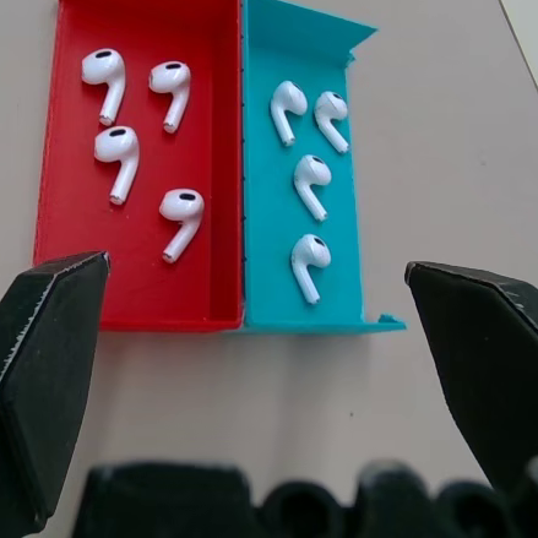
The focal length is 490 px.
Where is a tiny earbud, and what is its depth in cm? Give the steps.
Position in the image: (169, 77)
Opposite edges: (170, 61), (170, 132)
Size in the image = 132 - 61 = 71 px
True size ≈ 3.1 cm
Distance = focal length * true size / size in the image = 490 * 3.1 / 71 = 21.4 cm
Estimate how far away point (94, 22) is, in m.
0.208
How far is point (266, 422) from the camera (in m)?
0.194
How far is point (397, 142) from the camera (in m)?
0.257
